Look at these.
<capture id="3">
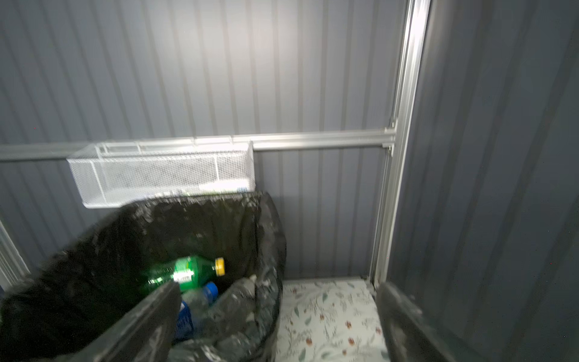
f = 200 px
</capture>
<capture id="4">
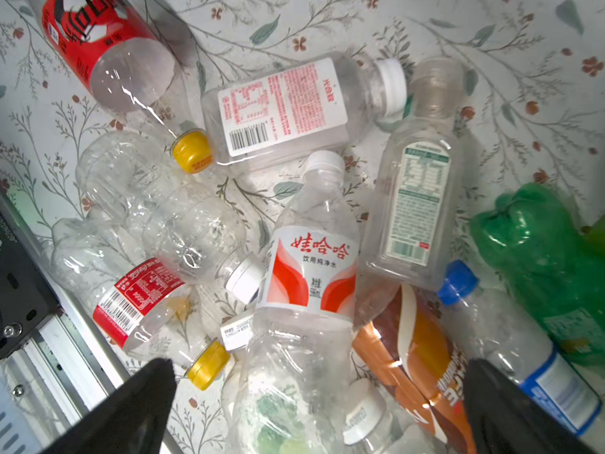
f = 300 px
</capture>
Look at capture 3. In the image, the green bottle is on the left.
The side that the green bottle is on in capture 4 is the right.
